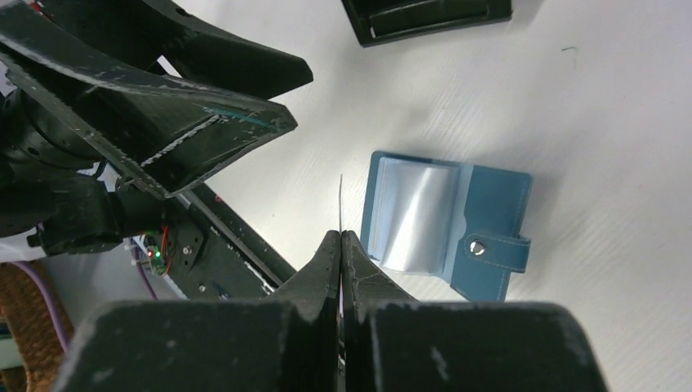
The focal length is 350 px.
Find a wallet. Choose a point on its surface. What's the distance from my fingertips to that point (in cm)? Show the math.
Where the fingertips would meet: at (340, 237), depth ~ 15.0 cm
Wallet: at (445, 207), depth ~ 29.3 cm
Forward = object depth - fingertip depth = 29.3 - 15.0 = 14.3 cm
Right of the fingertips ~ 8.6 cm
Down from the fingertips ~ -0.8 cm
Distance = sqrt(forward**2 + right**2 + down**2) = sqrt(14.3**2 + 8.6**2 + (-0.8)**2) = 16.7 cm
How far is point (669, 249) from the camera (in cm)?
23.9
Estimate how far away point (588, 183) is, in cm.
25.7
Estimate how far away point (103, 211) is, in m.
0.393
